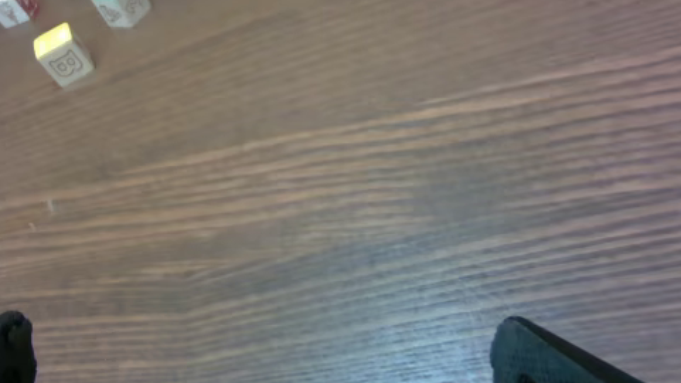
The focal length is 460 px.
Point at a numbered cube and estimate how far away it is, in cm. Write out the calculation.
Location: (61, 53)
Edges: (46, 33), (79, 79)
Size in pixels = √((79 - 46)² + (79 - 33)²) = 57 px
Physical size ≈ 4.0 cm
Distance from the camera = focal length × physical size / size in pixels = 460 × 4.0 / 57 = 32.3 cm
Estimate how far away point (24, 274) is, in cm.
24.4
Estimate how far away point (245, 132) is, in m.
0.258
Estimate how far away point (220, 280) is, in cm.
20.5
